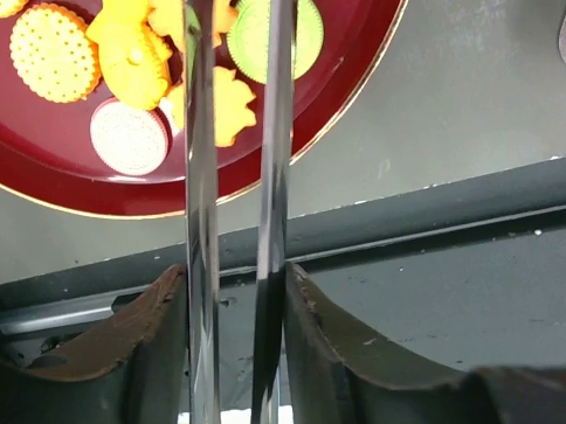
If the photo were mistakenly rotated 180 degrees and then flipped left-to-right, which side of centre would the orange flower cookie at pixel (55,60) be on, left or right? left
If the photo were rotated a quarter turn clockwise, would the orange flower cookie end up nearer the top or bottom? top
